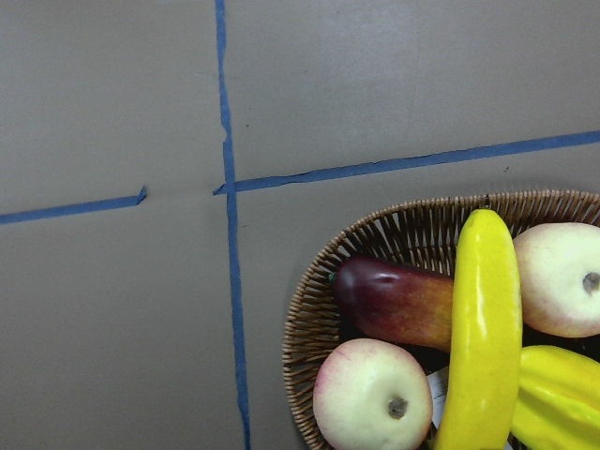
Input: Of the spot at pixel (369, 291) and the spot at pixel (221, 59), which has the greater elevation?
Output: the spot at pixel (369, 291)
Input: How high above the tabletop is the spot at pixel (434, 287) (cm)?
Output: approx. 6.1 cm
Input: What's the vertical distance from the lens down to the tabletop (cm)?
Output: approx. 37.8 cm
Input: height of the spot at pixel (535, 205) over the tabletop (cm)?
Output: approx. 4.2 cm
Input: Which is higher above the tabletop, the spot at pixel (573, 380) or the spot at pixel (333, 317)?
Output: the spot at pixel (573, 380)
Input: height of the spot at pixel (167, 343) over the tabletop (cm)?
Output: approx. 0.0 cm
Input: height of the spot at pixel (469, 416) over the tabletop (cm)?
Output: approx. 9.7 cm
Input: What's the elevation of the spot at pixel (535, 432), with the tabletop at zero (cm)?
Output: approx. 8.8 cm
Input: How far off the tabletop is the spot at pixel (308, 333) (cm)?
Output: approx. 3.1 cm
